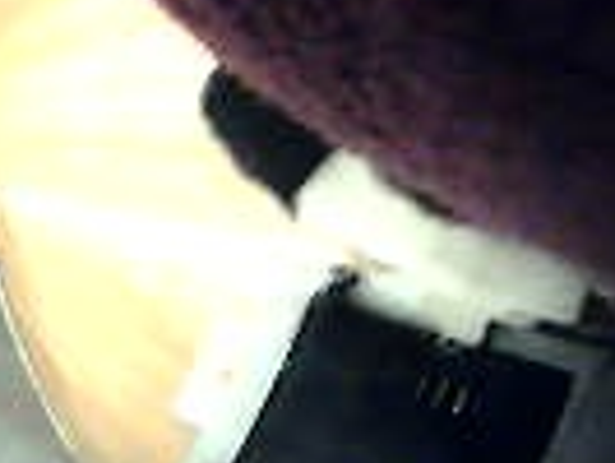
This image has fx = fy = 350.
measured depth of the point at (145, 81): 8 centimetres
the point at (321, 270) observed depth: 8 centimetres
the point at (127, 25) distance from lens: 8 centimetres
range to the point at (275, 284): 9 centimetres
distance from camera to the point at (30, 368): 24 centimetres
